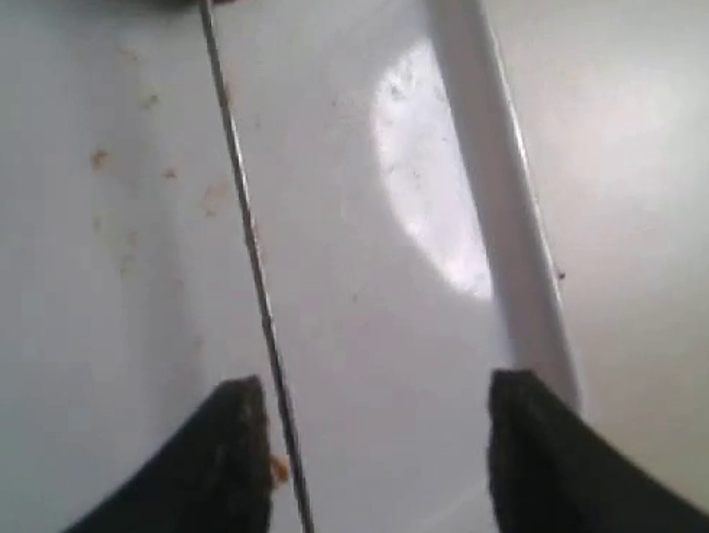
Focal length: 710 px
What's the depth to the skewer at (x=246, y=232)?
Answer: 18.0cm
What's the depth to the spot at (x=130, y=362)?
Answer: 16.1cm
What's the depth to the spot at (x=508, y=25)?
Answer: 24.8cm
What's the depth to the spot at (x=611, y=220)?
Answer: 27.3cm
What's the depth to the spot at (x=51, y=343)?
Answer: 15.2cm
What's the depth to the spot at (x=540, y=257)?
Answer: 23.6cm
